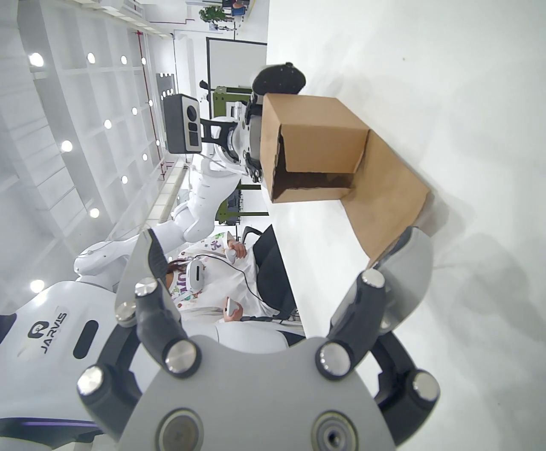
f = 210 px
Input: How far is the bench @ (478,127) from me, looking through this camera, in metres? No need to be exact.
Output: around 0.09m
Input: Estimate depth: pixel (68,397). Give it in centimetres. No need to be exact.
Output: around 27cm
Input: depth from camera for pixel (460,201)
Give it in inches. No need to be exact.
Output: around 4in
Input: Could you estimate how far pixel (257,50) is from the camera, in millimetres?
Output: around 1339mm
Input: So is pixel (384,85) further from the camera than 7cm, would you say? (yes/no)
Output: yes
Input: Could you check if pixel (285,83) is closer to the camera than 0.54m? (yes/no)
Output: yes
